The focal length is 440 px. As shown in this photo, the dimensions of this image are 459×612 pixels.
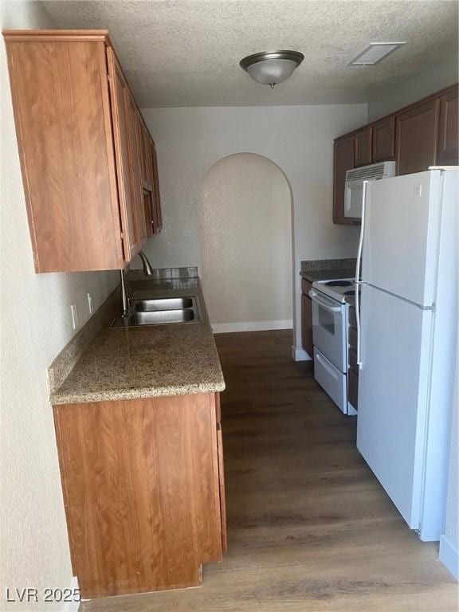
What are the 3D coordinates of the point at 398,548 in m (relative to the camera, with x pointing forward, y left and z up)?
(2.08, -0.79, -1.14)

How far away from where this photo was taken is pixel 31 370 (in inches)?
59.2

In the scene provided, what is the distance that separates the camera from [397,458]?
2232 millimetres

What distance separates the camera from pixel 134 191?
6.61 ft

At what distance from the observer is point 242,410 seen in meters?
3.56

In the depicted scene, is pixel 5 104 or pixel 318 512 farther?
pixel 318 512

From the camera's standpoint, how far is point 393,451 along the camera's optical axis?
7.47 feet

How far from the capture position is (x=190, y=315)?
3186 mm

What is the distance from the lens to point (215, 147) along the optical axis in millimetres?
4098

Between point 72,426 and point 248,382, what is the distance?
255 centimetres

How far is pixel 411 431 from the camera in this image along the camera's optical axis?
2.07 meters

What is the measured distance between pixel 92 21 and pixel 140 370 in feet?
5.36

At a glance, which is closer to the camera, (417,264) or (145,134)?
(417,264)

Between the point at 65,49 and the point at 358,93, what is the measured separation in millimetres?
2929

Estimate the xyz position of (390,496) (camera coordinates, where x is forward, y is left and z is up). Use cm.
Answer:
(233, -85, -100)

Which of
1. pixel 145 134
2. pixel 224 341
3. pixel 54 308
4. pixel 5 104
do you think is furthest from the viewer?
pixel 224 341

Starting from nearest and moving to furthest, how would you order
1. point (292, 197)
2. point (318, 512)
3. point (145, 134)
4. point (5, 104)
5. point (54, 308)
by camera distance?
point (5, 104) → point (54, 308) → point (318, 512) → point (145, 134) → point (292, 197)

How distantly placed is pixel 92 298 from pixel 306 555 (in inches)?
69.2

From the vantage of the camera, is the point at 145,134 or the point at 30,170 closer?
the point at 30,170

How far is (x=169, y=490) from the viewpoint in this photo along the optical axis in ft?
6.01

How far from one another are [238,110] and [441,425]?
322cm

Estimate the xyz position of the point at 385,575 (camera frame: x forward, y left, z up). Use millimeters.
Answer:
(1933, -681, -1179)

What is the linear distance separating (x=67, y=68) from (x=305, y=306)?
3.26 meters
